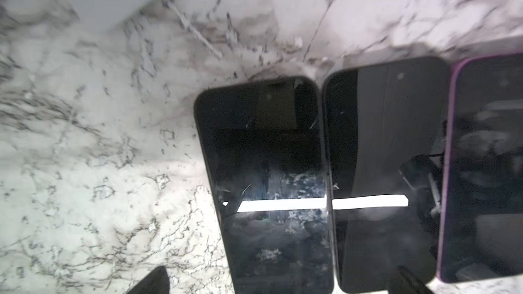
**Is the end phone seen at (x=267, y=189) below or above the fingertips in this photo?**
Above.

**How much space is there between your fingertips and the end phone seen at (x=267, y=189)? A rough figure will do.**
About 5 cm.

